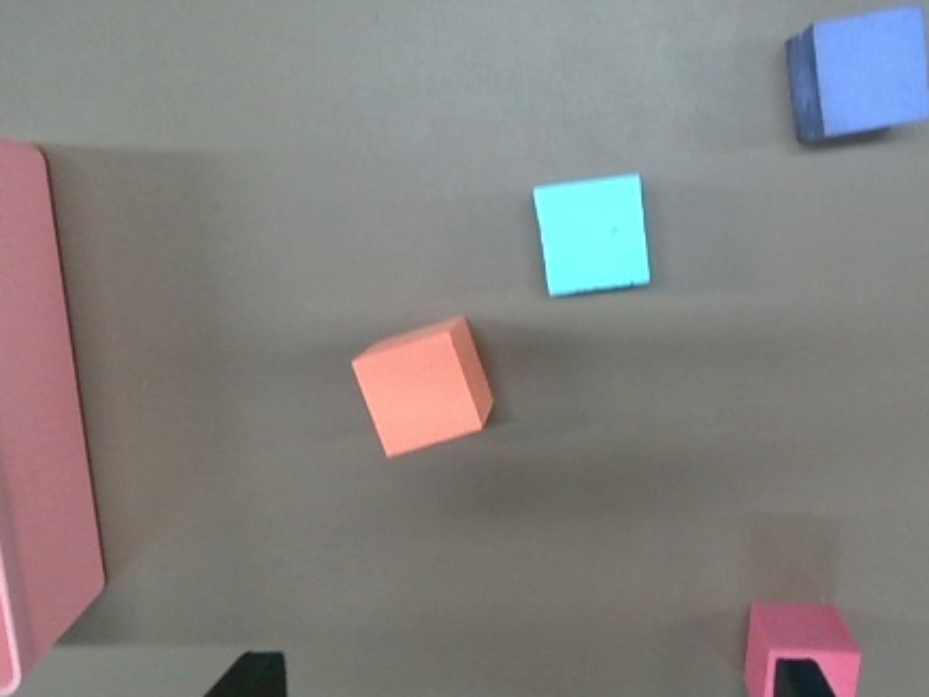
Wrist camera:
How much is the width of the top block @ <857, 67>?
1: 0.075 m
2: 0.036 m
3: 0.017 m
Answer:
1
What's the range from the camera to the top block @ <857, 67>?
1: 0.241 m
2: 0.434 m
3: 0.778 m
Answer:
2
